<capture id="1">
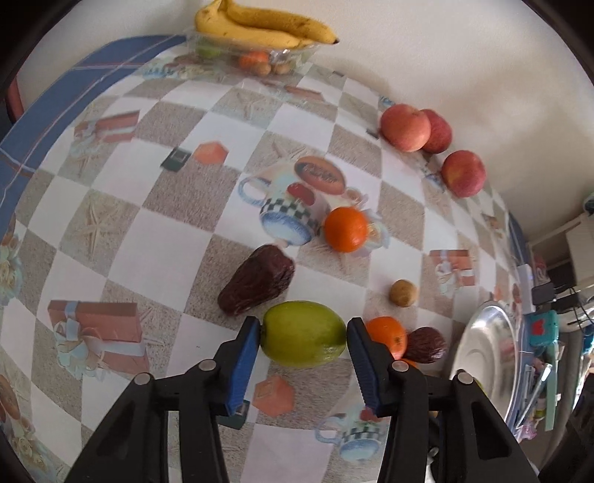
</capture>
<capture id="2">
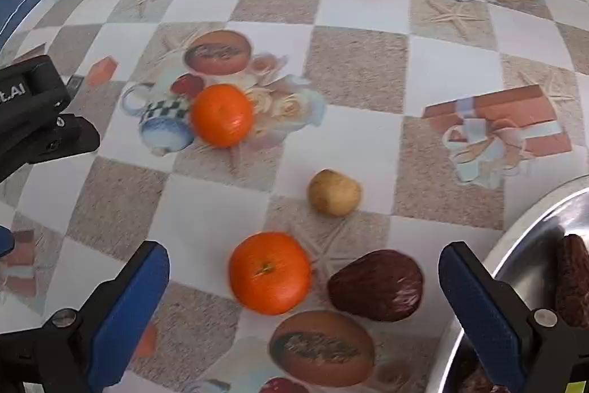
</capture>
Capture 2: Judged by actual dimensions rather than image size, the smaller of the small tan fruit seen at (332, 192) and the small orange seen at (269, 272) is the small tan fruit.
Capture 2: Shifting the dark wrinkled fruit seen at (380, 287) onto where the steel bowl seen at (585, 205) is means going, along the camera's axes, 12.6 cm right, 2.9 cm up and 0.5 cm forward.
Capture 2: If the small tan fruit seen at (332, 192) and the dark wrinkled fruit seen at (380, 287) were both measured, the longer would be the dark wrinkled fruit.
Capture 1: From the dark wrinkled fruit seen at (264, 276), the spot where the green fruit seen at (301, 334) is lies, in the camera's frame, 2.3 cm right, 2.8 cm down and 2.7 cm back.
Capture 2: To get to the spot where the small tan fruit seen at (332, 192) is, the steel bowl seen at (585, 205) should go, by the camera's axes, 14.5 cm left, 1.0 cm up and 2.5 cm forward.
